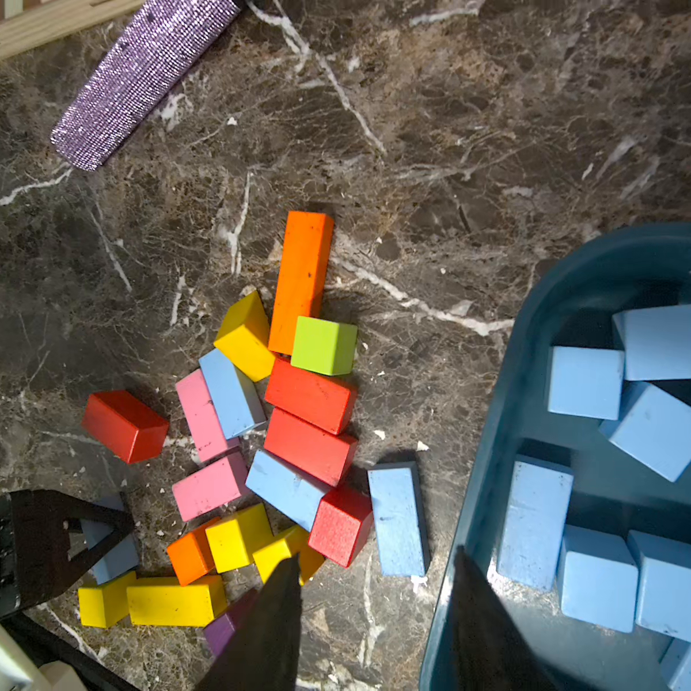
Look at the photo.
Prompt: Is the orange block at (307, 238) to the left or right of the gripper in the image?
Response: left

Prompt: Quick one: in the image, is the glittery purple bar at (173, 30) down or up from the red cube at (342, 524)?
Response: up

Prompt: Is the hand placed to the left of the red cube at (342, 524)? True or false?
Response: false

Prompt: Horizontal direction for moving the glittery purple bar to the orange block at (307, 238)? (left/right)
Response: right

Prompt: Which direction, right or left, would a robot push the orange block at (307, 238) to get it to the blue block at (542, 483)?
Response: right

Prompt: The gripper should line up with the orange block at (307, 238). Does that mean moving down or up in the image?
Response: up

